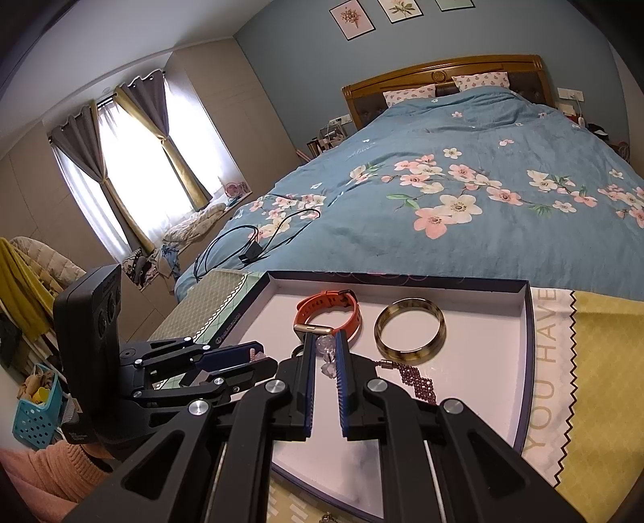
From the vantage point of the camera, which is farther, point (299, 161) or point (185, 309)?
point (299, 161)

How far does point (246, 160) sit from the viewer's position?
222.4 cm

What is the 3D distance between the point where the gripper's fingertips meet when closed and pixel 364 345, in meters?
0.09

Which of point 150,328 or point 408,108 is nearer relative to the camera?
point 408,108

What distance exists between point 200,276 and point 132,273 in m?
1.33

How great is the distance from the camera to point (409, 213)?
1.402 feet

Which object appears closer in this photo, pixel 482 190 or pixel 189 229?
pixel 482 190

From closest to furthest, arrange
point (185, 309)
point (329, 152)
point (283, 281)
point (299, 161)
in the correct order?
point (283, 281), point (185, 309), point (329, 152), point (299, 161)

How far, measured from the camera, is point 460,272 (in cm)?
32.6

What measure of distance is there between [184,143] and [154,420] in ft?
9.03

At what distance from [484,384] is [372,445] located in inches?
3.53

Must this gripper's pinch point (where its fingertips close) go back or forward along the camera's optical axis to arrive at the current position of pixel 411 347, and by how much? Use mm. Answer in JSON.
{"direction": "forward", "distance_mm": 57}

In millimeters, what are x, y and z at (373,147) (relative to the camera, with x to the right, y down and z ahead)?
(200, -525, 877)

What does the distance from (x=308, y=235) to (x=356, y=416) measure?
50.1 centimetres

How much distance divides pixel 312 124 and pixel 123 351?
2.75m

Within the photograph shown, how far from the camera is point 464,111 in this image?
1.06 m

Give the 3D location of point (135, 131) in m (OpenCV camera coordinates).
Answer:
(-1.848, -1.453, 1.573)

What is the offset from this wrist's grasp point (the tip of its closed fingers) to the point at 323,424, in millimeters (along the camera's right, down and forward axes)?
(-1, 76, 39)

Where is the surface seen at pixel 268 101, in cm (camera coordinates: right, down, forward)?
(-63.2, -203.0, 225.9)

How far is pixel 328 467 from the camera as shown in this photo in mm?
138

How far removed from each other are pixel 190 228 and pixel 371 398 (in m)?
2.27

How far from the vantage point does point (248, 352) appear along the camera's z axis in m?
0.19

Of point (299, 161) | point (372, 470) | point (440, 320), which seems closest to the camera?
point (372, 470)

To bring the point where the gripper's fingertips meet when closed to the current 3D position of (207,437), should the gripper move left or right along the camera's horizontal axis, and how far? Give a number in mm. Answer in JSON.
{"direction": "left", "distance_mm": 35}

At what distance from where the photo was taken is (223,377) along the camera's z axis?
15.6 cm

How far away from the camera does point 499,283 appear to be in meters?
0.16

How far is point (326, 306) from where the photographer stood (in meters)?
0.26
